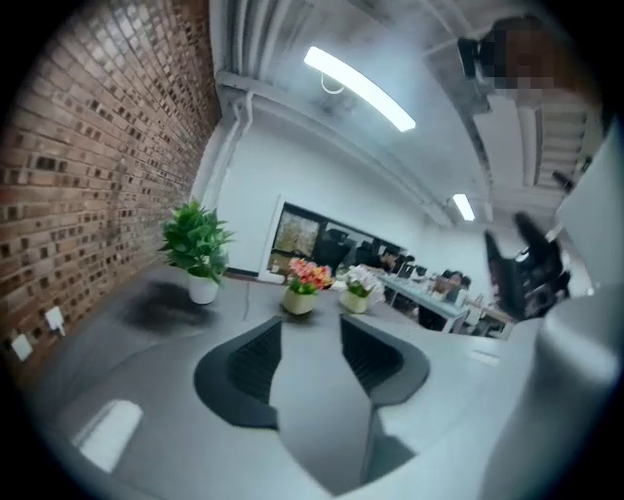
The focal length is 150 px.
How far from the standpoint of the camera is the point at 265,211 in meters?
2.183

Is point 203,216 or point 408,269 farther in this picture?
point 408,269

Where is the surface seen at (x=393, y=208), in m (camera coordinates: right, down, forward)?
(1.952, -0.946, 3.271)

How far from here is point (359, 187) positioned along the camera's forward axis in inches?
108.83

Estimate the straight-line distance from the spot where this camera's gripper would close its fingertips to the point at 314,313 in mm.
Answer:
487

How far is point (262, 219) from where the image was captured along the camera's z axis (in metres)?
2.192

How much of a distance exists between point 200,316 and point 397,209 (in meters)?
4.024

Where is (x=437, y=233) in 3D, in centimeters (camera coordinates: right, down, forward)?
(361.5, -39.2, 354.5)

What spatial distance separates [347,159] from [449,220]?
3.260 meters

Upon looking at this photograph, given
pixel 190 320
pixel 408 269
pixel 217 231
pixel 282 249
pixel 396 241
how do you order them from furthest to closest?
pixel 396 241 > pixel 282 249 > pixel 408 269 > pixel 217 231 > pixel 190 320

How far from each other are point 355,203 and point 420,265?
301.7cm

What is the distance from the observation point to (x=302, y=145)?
84.22 inches

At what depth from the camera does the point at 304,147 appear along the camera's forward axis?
216.2 cm

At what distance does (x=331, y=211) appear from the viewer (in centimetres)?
265.6

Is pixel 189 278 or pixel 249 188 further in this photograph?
pixel 249 188

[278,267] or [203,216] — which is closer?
[203,216]

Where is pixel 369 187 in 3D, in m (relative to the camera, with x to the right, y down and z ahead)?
(1.170, -1.244, 2.859)

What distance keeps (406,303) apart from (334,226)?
2.462 m

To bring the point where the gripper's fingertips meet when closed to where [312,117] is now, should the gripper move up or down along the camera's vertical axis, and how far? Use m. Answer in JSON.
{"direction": "up", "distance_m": 1.666}

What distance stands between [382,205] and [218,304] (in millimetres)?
3481

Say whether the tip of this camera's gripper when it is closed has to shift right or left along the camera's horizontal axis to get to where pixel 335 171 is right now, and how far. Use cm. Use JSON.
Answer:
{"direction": "right", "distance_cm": 40.6}

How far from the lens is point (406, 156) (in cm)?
222.7

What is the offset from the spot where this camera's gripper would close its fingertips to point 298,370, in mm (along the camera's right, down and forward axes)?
(-41, 229, 169)

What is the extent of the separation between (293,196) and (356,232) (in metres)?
1.555

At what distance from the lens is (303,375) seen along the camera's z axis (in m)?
0.268

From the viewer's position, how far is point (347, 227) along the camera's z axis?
9.753 ft

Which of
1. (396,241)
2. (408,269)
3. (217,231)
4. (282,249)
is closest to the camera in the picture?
(217,231)
